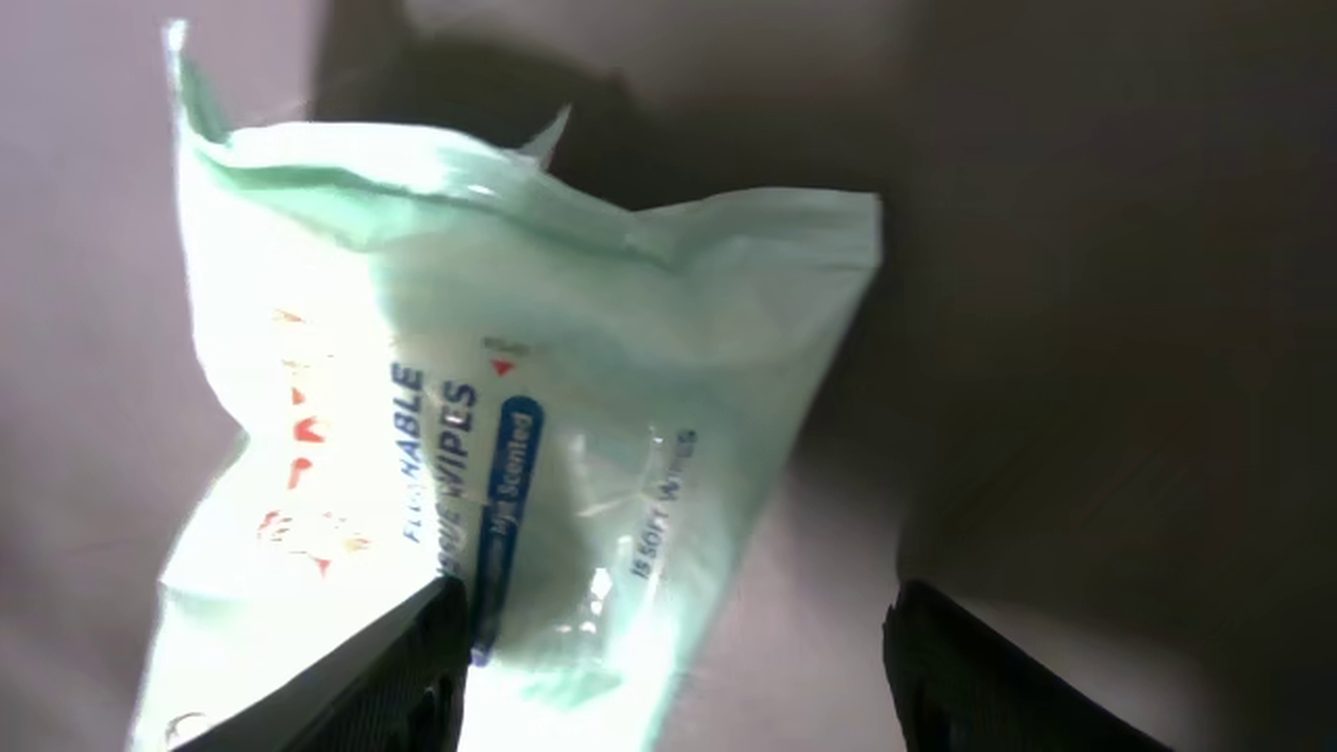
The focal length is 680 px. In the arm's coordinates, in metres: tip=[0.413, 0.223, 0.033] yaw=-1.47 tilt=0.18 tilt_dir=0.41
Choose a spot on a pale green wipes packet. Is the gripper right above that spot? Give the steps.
Pale green wipes packet: pixel (410, 274)
Where the gripper would land: (670, 588)
Gap right in the image ≈ -0.034 m
Gap up in the image ≈ 0.047 m
Image right, in the arm's axes = (cos(yaw), sin(yaw)) = (cos(-1.47), sin(-1.47)) = (0.101, -0.995)
Image up, in the arm's axes = (-sin(yaw), cos(yaw)) = (0.995, 0.101)
Move = gap right * image right + gap up * image up = -0.034 * (0.101, -0.995) + 0.047 * (0.995, 0.101) = (0.043, 0.039) m
Target = tip + move = (0.413, 0.223) + (0.043, 0.039) = (0.456, 0.262) m
Length of the move = sqrt(0.043^2 + 0.039^2) = 0.058 m
Lined up (within 0.02 m)? 0.058 >= 0.02, so no
